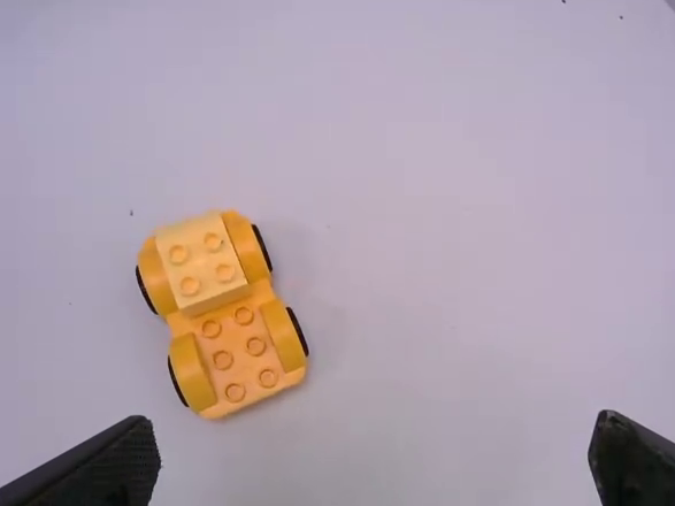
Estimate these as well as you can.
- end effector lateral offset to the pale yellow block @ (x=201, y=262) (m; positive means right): -0.076
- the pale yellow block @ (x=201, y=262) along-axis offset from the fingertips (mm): 112
